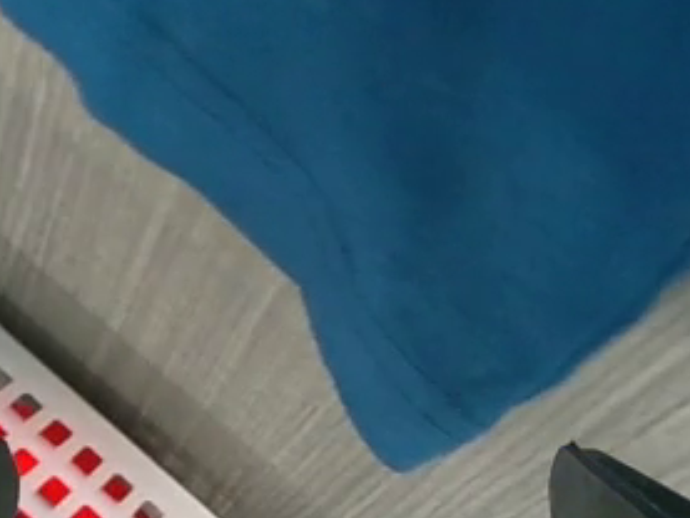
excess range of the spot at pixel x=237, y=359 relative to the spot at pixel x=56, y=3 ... 4 centimetres
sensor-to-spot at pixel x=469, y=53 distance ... 15 centimetres
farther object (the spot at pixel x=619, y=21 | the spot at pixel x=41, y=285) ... the spot at pixel x=41, y=285
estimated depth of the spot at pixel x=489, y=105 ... 15 centimetres
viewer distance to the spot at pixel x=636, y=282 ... 15 centimetres
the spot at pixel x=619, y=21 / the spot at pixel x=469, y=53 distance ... 2 centimetres
